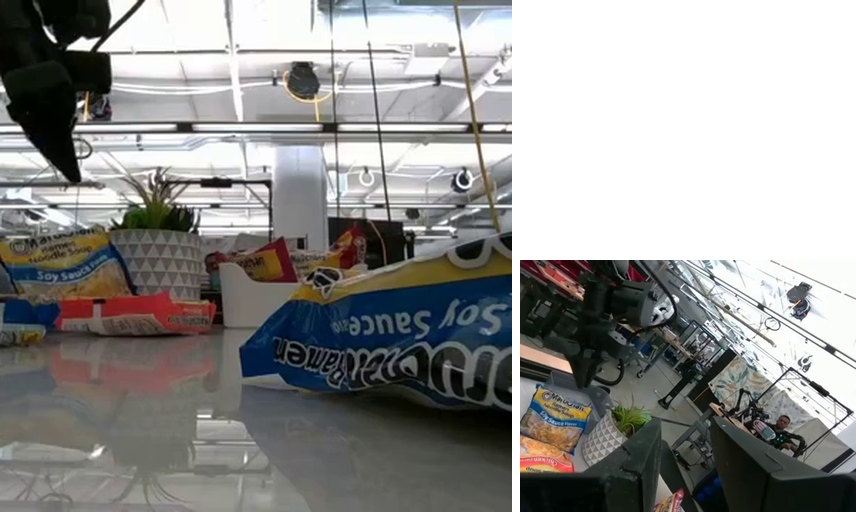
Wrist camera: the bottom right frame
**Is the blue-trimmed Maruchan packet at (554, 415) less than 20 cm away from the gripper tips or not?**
No

